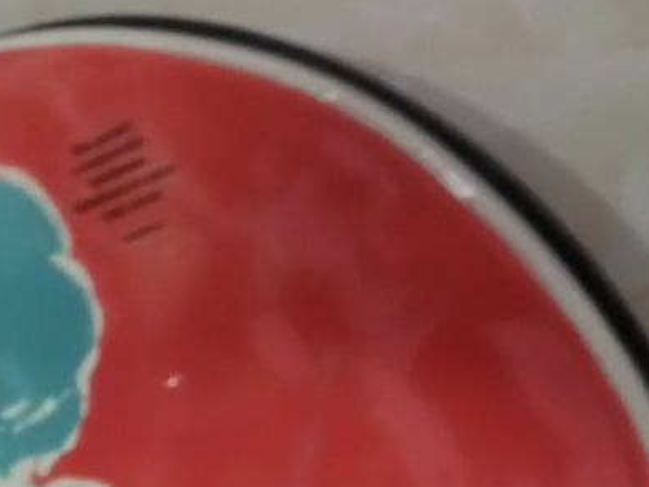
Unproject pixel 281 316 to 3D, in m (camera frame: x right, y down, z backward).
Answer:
(-0.007, 0.011, -0.131)

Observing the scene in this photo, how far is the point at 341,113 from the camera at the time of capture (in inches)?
4.63

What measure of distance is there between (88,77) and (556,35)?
0.265 ft

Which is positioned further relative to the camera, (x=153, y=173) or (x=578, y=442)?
(x=153, y=173)

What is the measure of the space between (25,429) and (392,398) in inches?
2.80

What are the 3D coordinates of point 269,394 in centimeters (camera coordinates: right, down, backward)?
(-0.9, 2.4, -13.3)

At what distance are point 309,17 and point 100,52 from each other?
0.046 meters

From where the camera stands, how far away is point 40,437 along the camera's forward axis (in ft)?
0.489

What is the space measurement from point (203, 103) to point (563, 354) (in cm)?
6.4

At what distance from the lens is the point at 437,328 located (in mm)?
118

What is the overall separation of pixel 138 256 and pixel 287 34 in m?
0.053

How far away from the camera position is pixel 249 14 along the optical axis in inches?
6.43

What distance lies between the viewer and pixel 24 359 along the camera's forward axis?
0.150 metres

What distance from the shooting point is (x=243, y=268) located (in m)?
0.132

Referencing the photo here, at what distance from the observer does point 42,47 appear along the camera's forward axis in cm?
13.4

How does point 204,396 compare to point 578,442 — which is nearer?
point 578,442

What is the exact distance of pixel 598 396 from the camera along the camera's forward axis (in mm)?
107

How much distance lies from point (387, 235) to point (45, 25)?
4.10 inches

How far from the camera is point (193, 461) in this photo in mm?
138

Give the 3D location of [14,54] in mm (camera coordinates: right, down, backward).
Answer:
(-51, -31, -133)
